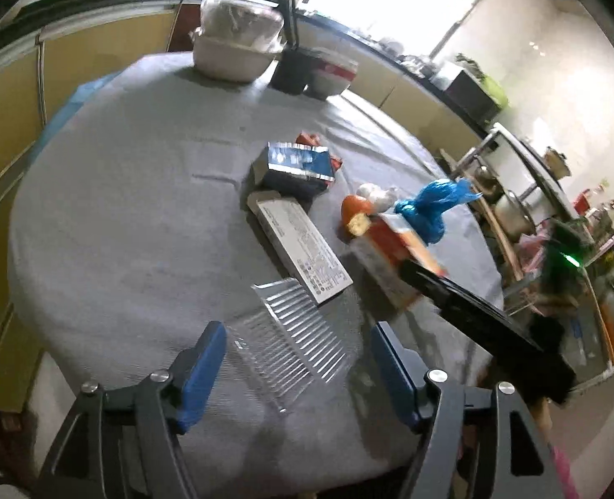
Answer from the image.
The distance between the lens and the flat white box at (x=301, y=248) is 21.9 centimetres.
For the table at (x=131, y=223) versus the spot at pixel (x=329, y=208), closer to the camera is the table at (x=131, y=223).
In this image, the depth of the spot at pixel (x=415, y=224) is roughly 28.5 centimetres.
